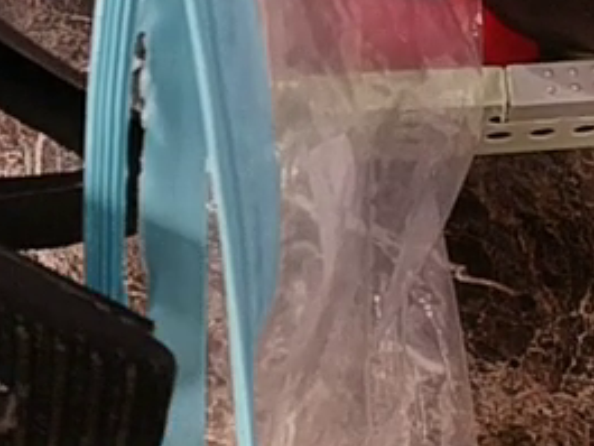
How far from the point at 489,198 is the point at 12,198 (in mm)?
185

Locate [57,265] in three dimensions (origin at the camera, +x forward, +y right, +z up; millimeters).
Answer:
(286, -92, -18)

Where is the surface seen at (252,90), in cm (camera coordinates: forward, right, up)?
(7.4, -0.4, 1.3)

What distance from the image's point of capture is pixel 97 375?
0.071 meters

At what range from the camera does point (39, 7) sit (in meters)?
0.323

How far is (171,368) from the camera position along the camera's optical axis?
7.4 cm

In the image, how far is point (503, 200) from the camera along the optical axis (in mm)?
262

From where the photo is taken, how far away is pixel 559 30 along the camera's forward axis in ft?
0.563

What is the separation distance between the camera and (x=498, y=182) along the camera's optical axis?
26.3cm

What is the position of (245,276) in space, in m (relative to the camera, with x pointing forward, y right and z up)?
(0.078, -0.005, -0.005)

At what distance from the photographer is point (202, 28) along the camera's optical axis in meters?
0.069

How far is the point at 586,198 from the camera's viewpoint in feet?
0.841

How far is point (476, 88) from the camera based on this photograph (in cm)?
18.7
